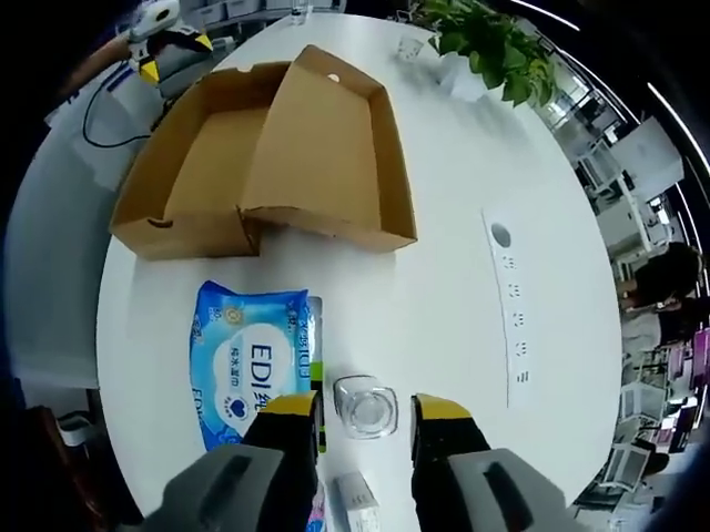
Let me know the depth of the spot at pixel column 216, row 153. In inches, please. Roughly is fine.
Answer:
Roughly 10 in
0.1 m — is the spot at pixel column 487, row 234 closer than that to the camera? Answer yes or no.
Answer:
No
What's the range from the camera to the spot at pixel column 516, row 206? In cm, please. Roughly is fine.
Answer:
Roughly 34 cm
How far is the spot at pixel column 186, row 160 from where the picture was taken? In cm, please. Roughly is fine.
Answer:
Roughly 23 cm
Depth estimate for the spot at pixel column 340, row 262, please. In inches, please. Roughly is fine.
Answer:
Roughly 10 in
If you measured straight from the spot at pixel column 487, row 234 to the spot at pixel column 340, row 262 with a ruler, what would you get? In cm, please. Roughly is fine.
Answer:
Roughly 22 cm
